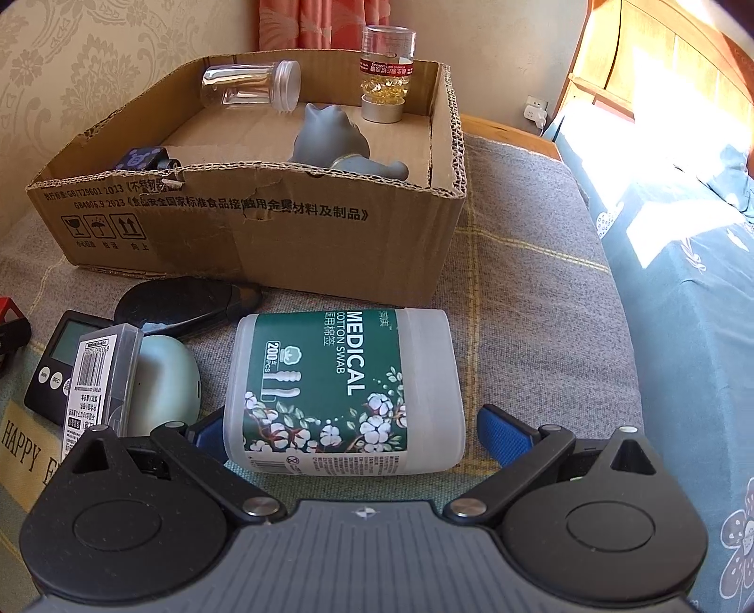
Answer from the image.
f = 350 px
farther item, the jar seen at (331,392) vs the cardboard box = cardboard box
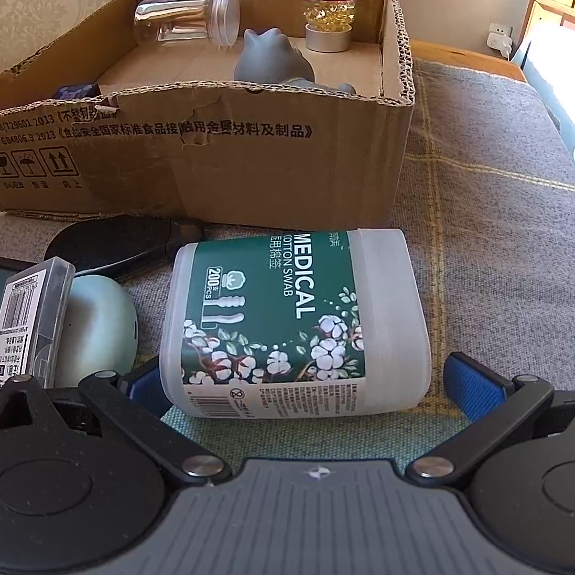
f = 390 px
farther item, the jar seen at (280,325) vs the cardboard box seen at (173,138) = cardboard box
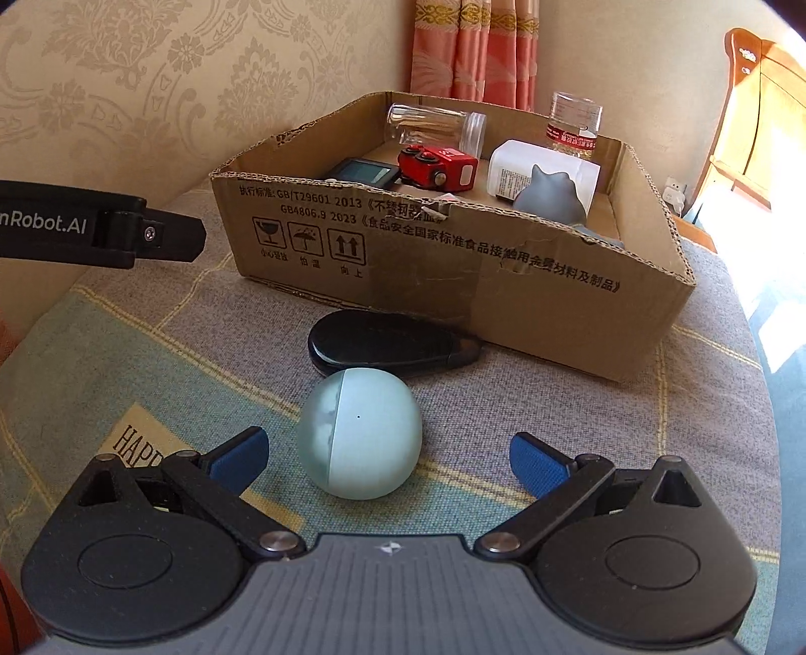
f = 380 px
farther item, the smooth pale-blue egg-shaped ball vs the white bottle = white bottle
